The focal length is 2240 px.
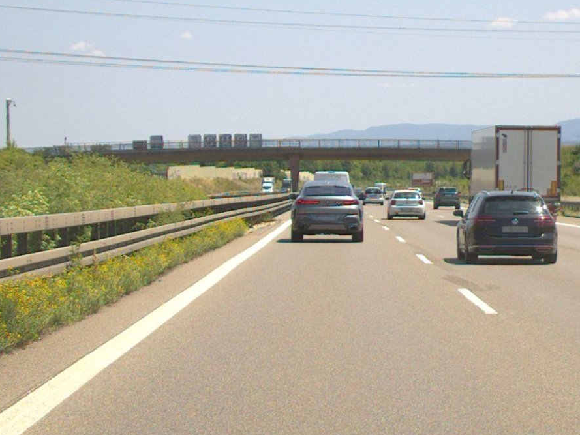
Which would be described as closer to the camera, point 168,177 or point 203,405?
point 203,405

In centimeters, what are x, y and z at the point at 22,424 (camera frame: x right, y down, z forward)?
(-166, 128, 1397)

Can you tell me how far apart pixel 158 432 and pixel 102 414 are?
3.27 feet

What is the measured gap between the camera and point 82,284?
965 inches

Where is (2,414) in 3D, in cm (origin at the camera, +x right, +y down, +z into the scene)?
(-186, 127, 1453)

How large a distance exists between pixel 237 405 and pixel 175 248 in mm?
23078

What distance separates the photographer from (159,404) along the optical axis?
50.0ft

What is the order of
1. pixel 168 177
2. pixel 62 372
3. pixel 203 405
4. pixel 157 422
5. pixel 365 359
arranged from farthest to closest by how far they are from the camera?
pixel 168 177 → pixel 365 359 → pixel 62 372 → pixel 203 405 → pixel 157 422

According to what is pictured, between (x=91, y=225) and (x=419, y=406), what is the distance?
56.1 feet

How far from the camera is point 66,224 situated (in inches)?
1101

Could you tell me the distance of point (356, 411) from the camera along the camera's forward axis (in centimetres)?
1488

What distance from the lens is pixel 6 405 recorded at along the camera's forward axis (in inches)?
596

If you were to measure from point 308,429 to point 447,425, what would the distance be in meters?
0.88

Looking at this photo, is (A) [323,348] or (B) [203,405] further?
(A) [323,348]

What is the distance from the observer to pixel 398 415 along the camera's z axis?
14568mm

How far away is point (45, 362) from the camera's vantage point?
1858cm

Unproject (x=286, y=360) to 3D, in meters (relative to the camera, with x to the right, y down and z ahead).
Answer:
(-0.03, 1.21, 19.05)

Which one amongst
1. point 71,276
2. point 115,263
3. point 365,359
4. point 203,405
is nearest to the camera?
point 203,405

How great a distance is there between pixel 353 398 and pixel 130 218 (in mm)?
22499

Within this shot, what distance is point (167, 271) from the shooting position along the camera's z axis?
1350 inches

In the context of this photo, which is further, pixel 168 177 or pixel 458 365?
pixel 168 177

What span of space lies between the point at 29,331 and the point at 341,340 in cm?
385

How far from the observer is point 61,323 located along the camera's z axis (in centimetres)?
2152
